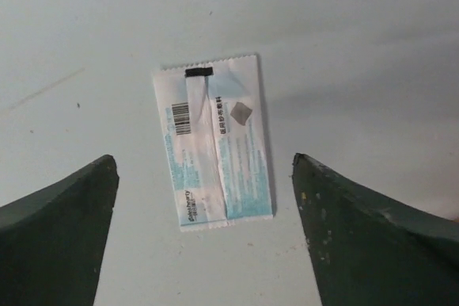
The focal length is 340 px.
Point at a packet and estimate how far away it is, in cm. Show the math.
Position in the image: (208, 96)
Endpoints: (204, 62), (230, 224)
Size in pixels = sqrt((230 - 204)**2 + (224 - 62)**2) = 164 px
Actual size ~ 10.4 cm
Distance from the camera = focal length * actual size / size in pixels = 340 * 10.4 / 164 = 21.6 cm
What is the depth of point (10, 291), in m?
0.069
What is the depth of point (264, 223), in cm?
22.0
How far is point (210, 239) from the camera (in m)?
0.222
